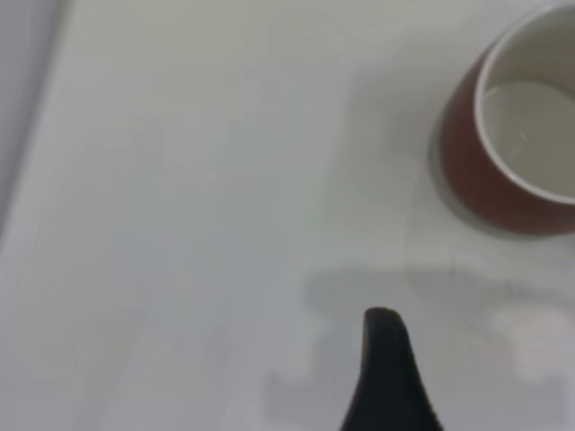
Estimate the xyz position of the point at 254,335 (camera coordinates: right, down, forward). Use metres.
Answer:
(-0.024, 0.071, 0.345)

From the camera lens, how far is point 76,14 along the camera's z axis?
0.393 meters

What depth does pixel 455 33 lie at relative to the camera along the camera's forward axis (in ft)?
1.119

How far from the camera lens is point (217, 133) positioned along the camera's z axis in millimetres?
364

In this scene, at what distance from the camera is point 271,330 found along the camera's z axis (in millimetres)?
344

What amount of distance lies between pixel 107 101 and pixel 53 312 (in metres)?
0.149

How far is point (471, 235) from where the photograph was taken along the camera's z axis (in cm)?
32.7

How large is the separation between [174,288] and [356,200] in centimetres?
13.0

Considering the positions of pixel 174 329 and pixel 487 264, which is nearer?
pixel 487 264

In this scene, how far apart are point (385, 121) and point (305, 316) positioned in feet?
0.431

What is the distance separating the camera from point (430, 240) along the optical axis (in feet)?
1.086

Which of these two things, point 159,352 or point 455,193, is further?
point 159,352

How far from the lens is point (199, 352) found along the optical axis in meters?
0.349

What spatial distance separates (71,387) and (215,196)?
0.157 m

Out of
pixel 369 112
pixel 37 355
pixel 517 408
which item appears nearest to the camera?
pixel 517 408

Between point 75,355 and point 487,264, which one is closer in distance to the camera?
point 487,264

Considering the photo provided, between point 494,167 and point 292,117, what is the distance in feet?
0.501

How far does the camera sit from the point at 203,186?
14.25 inches

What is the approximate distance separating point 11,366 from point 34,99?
0.601 feet

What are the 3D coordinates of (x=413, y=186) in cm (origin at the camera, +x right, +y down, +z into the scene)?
(7.3, -2.2, 33.6)

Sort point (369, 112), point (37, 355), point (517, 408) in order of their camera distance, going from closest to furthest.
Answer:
point (517, 408), point (369, 112), point (37, 355)

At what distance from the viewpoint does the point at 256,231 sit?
1.155ft

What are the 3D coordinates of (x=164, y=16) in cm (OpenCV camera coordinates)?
(-8.8, -14.2, 38.2)
